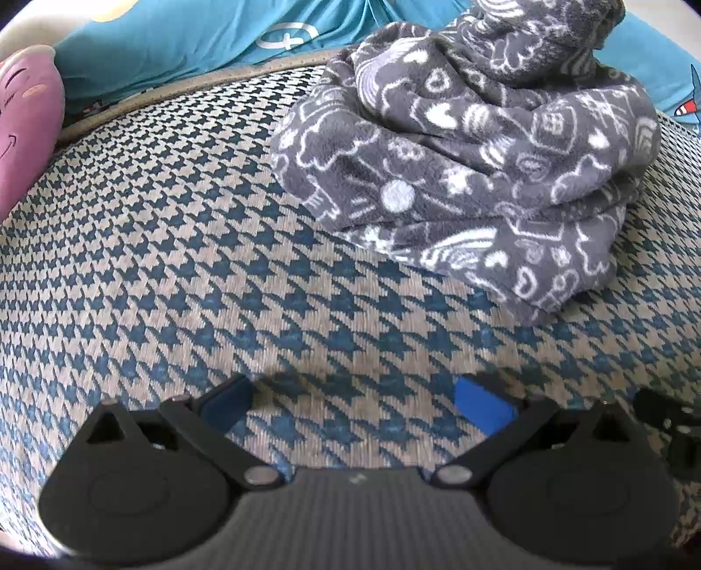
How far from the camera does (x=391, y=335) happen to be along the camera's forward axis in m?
0.144

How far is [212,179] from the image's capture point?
19.5 centimetres

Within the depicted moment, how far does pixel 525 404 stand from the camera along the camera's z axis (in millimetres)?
90

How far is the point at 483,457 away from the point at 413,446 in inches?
2.45

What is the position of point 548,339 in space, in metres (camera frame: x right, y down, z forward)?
(0.094, 0.019, 0.141)

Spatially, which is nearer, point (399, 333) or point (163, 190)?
point (399, 333)

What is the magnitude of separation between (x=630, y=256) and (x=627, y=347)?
0.074 meters

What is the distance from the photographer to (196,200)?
0.186 metres

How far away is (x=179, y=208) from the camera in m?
0.183

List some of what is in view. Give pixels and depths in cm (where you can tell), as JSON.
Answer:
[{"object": "houndstooth cushion", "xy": [175, 246], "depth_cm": 17.0}, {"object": "grey patterned fleece garment", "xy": [464, 175]}]

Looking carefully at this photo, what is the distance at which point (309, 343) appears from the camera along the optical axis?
142 millimetres

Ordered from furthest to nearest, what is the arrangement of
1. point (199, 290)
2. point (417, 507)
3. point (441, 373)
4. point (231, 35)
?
point (231, 35) → point (199, 290) → point (441, 373) → point (417, 507)

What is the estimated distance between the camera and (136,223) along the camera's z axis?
180 millimetres

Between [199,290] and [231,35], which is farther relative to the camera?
[231,35]

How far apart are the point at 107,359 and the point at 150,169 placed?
157 mm

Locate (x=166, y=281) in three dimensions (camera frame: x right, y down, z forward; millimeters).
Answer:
(-106, -11, 159)

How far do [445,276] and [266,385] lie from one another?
99 millimetres

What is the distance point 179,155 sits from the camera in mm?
211
